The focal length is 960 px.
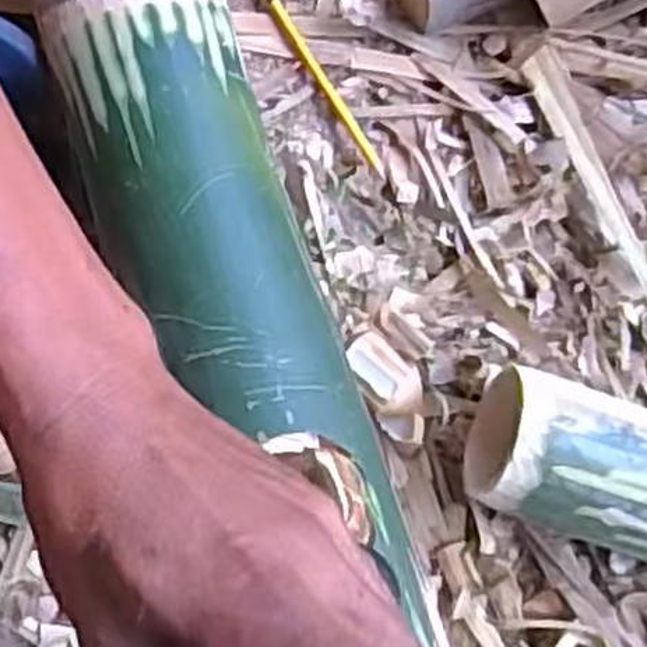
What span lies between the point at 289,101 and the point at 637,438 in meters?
0.29

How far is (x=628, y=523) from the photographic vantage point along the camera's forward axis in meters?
0.51

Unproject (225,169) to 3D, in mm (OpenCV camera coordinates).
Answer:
(-52, -81, 493)

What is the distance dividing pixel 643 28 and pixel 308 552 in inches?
20.01

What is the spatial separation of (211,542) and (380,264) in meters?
0.35

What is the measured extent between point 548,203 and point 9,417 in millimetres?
410

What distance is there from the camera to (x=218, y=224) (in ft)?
1.60

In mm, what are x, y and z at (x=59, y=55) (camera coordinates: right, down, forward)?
(-147, -149, 509)

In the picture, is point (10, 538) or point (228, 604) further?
point (10, 538)

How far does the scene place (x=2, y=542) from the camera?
54.3cm

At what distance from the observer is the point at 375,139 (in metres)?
0.62

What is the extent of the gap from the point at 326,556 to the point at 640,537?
0.992 ft

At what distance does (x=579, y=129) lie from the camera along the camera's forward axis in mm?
613

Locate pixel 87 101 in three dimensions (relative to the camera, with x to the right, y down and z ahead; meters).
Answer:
(-0.128, -0.121, 0.501)

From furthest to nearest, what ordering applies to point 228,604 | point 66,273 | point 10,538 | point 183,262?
point 10,538 → point 183,262 → point 66,273 → point 228,604

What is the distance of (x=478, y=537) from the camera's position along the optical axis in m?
0.58

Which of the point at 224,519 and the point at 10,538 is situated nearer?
the point at 224,519

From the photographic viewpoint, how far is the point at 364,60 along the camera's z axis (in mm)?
624

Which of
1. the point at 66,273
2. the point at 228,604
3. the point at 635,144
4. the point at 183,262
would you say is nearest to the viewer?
the point at 228,604

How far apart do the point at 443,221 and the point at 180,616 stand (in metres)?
0.39

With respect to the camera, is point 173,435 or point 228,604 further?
point 173,435

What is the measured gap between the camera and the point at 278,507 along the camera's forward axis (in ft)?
0.88

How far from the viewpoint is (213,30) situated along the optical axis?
51.4cm
